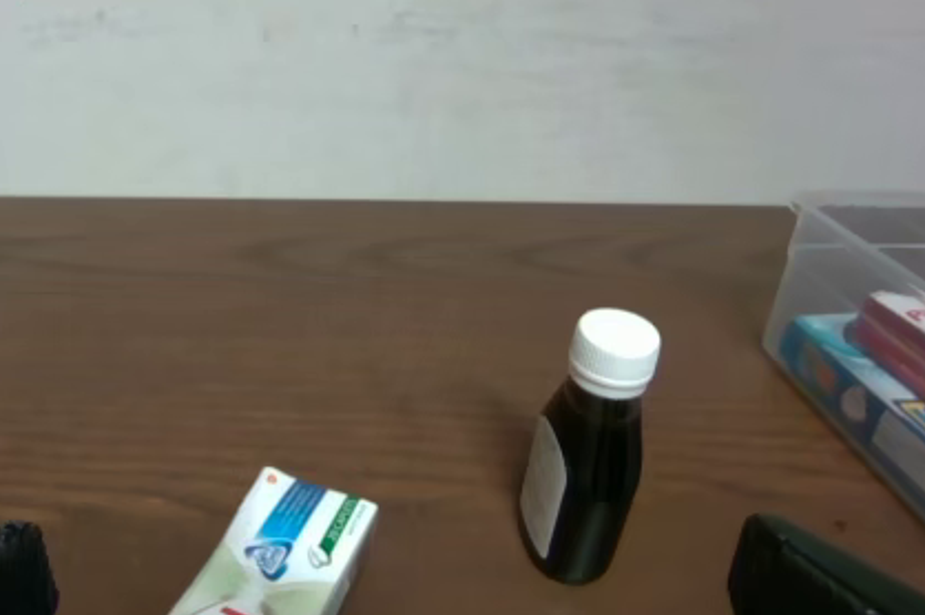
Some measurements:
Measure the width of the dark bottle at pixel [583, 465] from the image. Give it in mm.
Approximately 41 mm
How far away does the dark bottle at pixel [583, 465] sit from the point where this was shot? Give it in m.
Approximately 0.27 m
